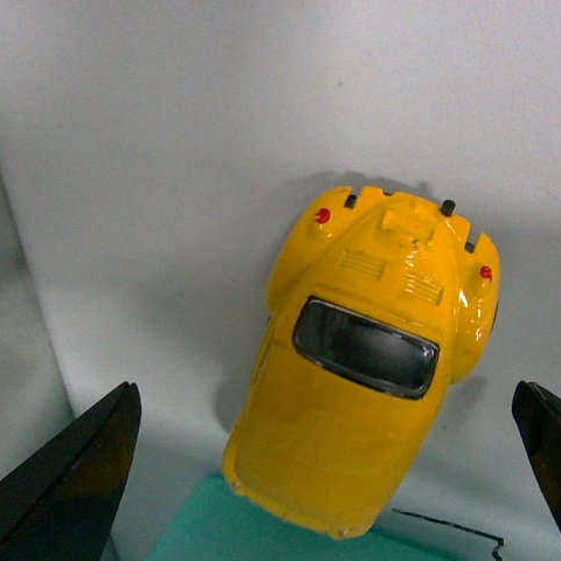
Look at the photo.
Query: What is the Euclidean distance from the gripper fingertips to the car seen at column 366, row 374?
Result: 0.020 m
